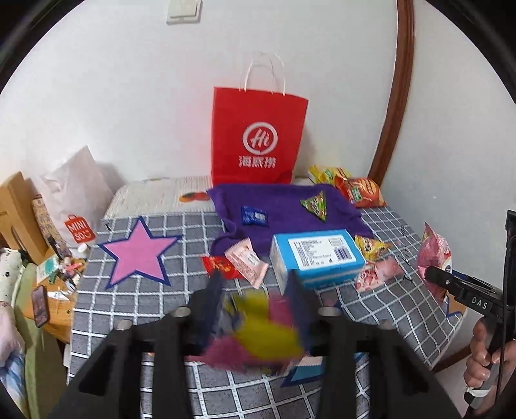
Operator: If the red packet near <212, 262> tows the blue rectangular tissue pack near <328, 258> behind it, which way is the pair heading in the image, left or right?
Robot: left
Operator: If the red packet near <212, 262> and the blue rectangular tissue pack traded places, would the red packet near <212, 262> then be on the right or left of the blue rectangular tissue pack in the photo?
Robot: right
